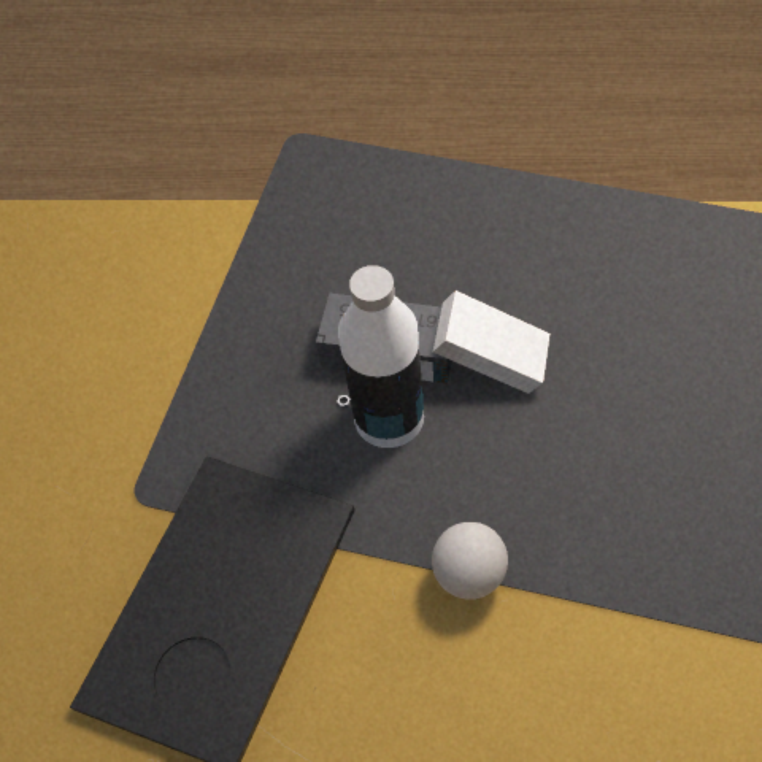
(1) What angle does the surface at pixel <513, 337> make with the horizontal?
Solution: 29 degrees
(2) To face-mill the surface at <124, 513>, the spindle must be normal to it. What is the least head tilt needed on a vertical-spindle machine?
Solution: 0 degrees
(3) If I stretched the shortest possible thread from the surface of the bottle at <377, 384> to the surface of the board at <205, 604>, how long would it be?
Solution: 5.9 centimetres
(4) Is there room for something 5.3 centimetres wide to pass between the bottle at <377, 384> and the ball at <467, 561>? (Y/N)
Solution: Y
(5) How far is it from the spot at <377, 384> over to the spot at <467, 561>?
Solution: 14.5 centimetres
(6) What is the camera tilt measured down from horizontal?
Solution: 58 degrees
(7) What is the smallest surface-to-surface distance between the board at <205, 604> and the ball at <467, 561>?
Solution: 7.7 centimetres
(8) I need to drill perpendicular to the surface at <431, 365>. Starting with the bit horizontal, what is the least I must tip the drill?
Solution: 0 degrees
